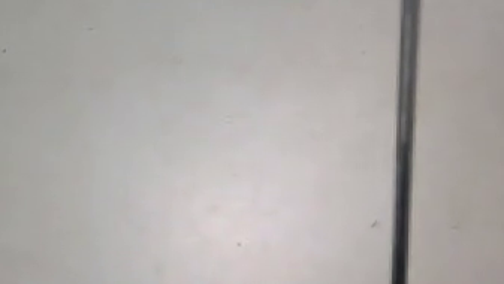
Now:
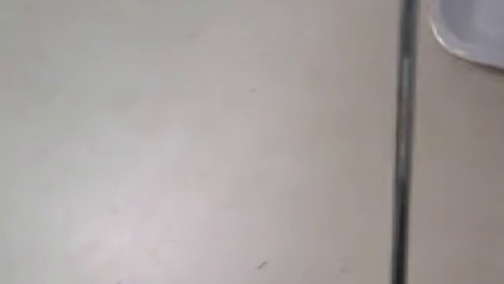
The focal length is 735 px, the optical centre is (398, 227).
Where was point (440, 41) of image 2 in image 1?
out of view
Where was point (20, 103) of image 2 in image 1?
[145, 78]
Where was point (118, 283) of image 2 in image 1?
[238, 243]
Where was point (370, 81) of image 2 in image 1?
[481, 37]
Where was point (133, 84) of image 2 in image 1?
[249, 54]
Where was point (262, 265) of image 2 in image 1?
[374, 223]
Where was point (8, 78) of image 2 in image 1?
[134, 55]
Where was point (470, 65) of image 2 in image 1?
out of view
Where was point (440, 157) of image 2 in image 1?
out of view
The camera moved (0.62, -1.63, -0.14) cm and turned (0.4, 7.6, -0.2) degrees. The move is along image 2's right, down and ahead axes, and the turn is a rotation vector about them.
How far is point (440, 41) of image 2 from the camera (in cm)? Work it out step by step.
In image 1: out of view, so can't triangulate
Depth by eye ≈ 32.0 cm
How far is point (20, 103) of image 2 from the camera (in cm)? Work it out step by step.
In image 1: (145, 78)
Lens distortion: small
With the camera's turn undone = (145, 78) rotated by (-0.4, -7.6, 0.2) degrees = (31, 74)
Disparity in y = 74 − 103 = -29 px
Pixels from centre = 74 − 227 = -153 px
Depth = (focal length × move down − pixels from centre × move ahead) ÷ disparity = (735 × (-1.63) − (-153) × (-0.14)) ÷ (-29) = (-1198.05 − 21.42) ÷ (-29) = -1219.47 ÷ (-29) = 42.1 cm
